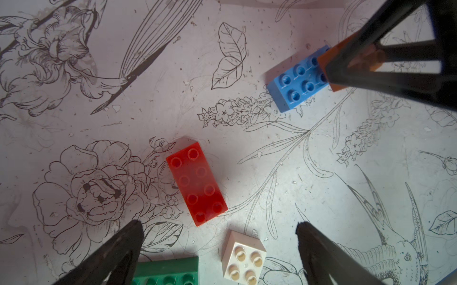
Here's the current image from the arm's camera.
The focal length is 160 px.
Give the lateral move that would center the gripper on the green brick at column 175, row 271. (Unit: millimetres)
Left: 41 millimetres.
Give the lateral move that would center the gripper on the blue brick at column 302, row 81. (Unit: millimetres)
Right: 76 millimetres.
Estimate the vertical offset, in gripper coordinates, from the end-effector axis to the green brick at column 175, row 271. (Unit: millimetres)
Down: 75 millimetres.
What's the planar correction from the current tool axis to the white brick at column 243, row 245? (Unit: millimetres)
Right: 20 millimetres, down: 58 millimetres.
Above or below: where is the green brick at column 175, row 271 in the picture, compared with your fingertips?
Below.
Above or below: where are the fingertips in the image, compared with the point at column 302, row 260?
Above.
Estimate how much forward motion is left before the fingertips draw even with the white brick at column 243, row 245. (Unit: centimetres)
Approximately 2.7 centimetres.
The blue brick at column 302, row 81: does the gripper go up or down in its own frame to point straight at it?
Up.
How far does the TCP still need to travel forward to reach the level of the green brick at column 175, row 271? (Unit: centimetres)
Approximately 1.6 centimetres.
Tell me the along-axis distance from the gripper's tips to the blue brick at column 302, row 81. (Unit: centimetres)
Approximately 9.5 centimetres.
